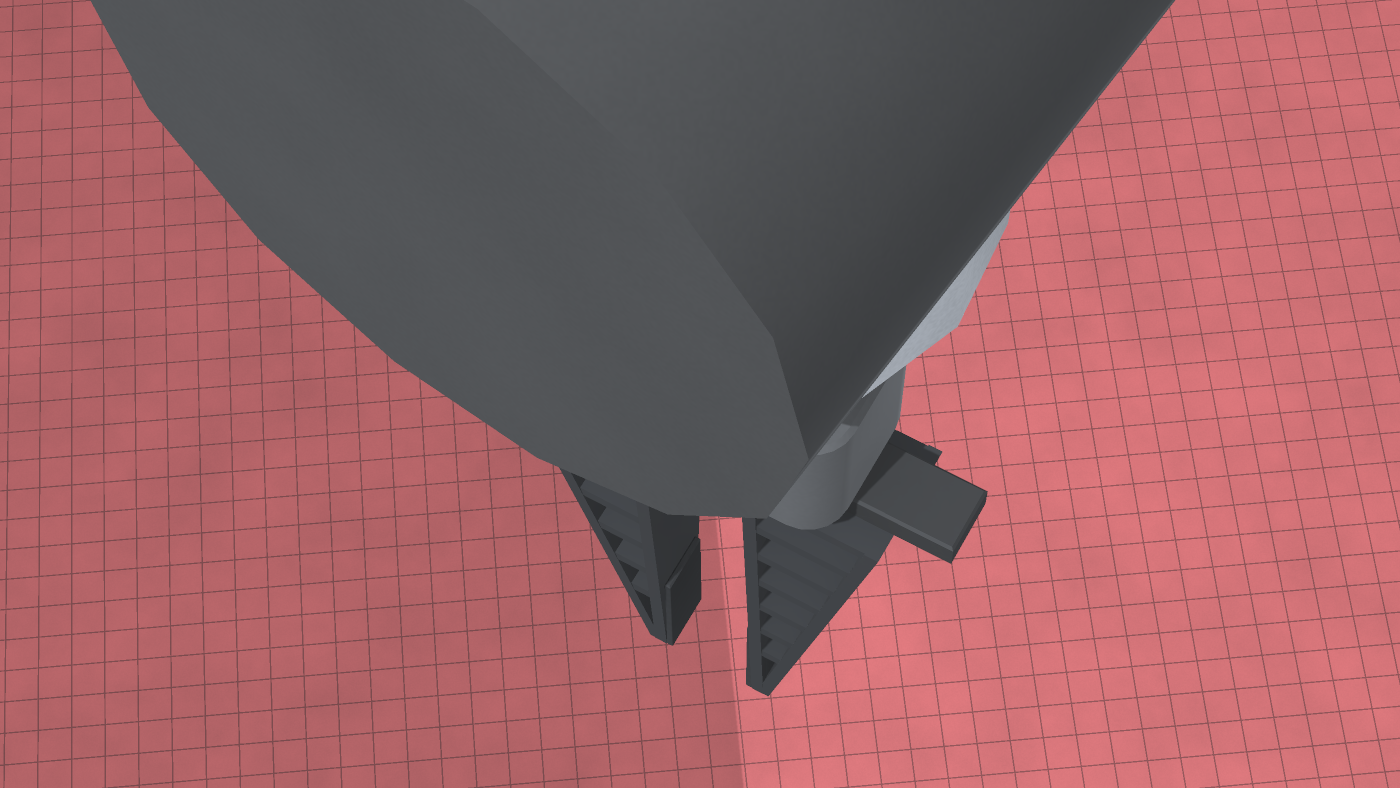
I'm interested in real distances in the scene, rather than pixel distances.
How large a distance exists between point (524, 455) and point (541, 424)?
4.514 feet

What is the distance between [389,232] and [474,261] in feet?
0.052

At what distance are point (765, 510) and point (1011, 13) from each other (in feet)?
0.220

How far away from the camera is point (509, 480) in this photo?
1742mm

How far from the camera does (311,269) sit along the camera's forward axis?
1.266 ft

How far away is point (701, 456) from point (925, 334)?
0.225 feet

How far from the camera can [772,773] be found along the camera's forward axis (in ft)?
5.453

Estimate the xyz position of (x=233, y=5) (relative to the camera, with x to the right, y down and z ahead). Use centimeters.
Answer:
(-5.3, -4.4, 33.2)

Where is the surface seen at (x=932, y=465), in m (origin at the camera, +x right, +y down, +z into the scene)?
(0.039, 0.012, 0.485)

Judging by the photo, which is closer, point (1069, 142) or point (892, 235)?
point (892, 235)

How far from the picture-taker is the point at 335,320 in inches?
70.40

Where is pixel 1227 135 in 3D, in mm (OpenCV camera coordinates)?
(334, -163, 1847)

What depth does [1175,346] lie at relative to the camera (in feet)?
5.845

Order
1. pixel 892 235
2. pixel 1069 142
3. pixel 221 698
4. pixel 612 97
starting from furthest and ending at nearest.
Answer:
pixel 1069 142
pixel 221 698
pixel 892 235
pixel 612 97

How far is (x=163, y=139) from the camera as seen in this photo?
6.050 ft

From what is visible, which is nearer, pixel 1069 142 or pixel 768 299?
pixel 768 299

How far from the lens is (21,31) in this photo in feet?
6.164

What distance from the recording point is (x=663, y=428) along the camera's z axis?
1.146ft

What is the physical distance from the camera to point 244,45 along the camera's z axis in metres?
0.339

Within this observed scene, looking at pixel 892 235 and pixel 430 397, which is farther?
pixel 430 397

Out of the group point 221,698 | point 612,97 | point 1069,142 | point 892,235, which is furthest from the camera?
point 1069,142

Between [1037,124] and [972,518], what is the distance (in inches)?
5.97

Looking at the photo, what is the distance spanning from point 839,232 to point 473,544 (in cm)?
142.3
